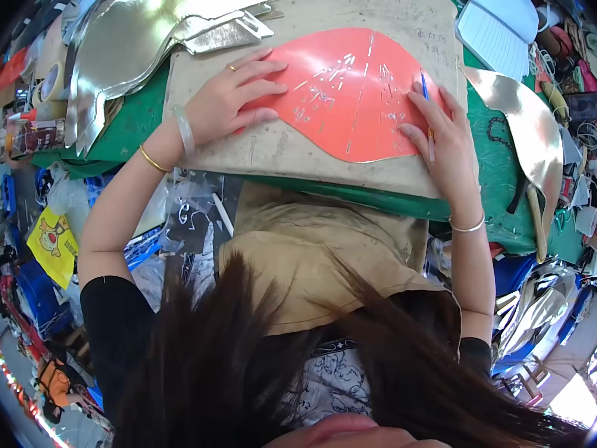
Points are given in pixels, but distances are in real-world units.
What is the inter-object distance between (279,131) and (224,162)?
0.258ft

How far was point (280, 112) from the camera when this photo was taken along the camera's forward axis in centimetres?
24.9

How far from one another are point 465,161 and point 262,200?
0.330 m

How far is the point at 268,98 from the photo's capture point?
24.2 centimetres

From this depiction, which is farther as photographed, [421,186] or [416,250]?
[416,250]

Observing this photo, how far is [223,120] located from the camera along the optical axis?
0.217m

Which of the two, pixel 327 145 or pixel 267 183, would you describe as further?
pixel 267 183

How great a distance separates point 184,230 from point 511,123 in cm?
126.3

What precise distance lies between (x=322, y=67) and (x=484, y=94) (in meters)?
0.269

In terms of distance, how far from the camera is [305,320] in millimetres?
145

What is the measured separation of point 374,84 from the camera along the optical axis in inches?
9.07

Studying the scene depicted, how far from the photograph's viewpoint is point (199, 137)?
0.743 ft

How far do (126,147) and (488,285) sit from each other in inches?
23.73

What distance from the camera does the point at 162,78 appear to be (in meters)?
0.250

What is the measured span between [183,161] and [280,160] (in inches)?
5.25

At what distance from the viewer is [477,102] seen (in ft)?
0.804

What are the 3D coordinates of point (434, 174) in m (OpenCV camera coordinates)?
(0.166, -0.061, 0.240)

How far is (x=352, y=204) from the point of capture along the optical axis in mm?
363

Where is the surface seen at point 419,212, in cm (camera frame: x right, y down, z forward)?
(18.1, -1.8, 31.0)

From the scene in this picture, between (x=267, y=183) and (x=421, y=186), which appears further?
(x=267, y=183)

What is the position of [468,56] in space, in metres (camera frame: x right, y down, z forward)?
(0.271, -0.272, 0.214)
